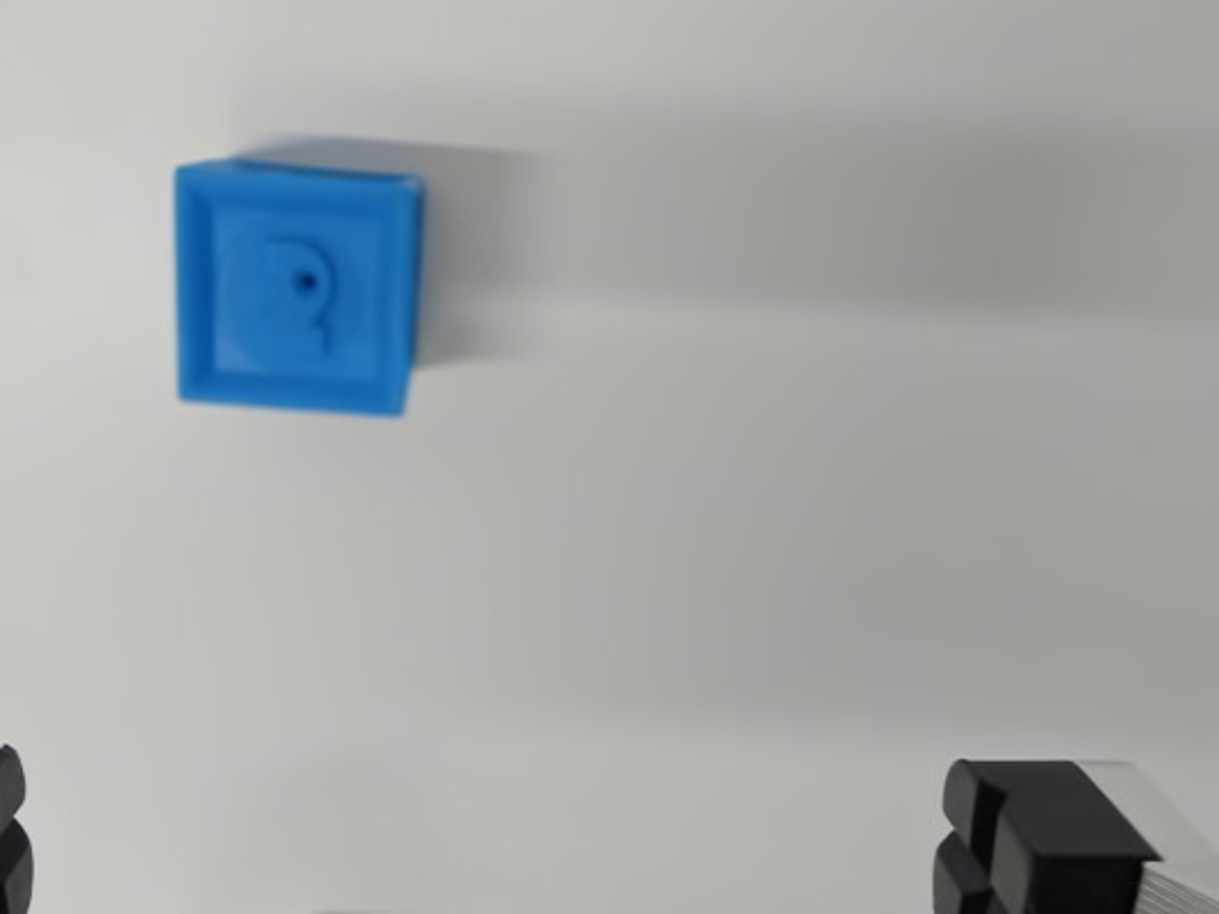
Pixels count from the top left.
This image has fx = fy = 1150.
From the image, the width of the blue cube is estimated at 5 cm.
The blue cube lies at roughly 27 cm from the camera.
